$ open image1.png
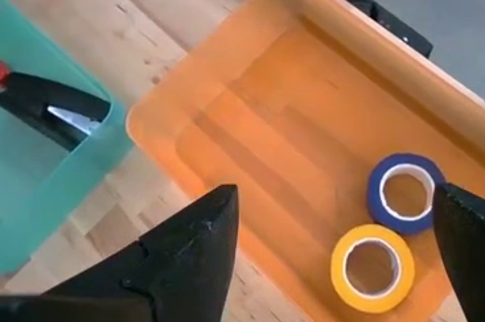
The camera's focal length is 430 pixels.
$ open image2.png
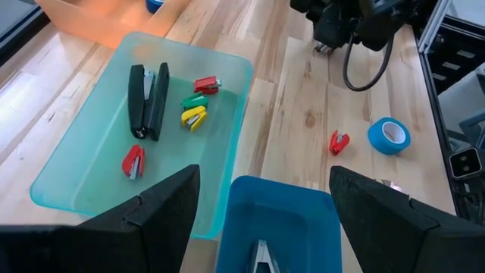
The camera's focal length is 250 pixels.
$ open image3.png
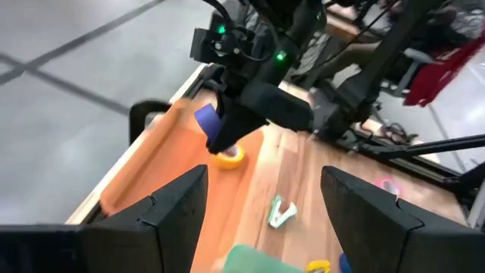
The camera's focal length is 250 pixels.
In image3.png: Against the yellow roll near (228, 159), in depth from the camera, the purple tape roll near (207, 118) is closer.
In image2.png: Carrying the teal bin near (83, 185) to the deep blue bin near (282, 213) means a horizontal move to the right in the frame.
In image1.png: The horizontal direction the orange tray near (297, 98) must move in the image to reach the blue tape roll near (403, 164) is right.
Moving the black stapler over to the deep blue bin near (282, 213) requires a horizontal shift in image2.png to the right.
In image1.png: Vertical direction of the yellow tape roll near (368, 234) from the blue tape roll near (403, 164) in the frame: down
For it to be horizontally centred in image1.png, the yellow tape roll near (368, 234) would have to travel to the left.
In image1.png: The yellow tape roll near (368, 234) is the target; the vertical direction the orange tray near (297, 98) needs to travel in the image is down.
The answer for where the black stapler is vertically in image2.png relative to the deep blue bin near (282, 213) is up.
